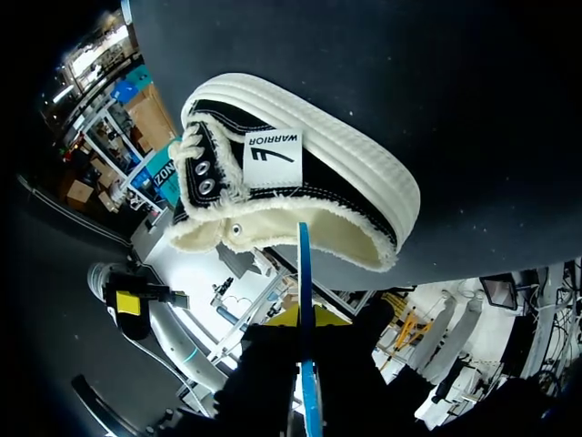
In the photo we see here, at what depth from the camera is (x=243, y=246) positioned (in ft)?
0.535

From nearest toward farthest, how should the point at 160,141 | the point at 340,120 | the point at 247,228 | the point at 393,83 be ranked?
1. the point at 393,83
2. the point at 340,120
3. the point at 247,228
4. the point at 160,141

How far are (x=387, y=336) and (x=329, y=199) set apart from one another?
134.74 inches

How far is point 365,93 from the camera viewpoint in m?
0.079

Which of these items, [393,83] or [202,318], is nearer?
[393,83]

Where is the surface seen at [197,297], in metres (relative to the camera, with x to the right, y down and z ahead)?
(-1.661, 1.034, 2.576)

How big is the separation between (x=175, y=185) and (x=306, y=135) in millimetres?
439

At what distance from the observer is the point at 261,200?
0.098 metres

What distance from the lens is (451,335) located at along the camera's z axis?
3.618 ft

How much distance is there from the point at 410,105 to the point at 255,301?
1.635 meters

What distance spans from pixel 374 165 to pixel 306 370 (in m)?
0.113

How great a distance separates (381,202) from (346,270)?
0.278 metres

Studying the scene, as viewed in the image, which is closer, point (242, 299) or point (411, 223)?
point (411, 223)

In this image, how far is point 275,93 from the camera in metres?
0.110

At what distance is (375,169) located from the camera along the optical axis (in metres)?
0.097

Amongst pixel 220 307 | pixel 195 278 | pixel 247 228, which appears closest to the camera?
pixel 247 228

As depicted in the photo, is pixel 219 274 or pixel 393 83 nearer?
pixel 393 83

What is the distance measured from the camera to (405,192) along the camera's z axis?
99mm

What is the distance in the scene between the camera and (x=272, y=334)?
7.4cm

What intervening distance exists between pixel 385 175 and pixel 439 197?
4.0 cm

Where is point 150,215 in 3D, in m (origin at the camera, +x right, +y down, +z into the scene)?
(-2.727, -0.295, 2.619)

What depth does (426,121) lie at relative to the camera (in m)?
0.068

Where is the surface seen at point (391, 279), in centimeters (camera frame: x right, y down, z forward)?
(12.3, 6.7, 24.0)
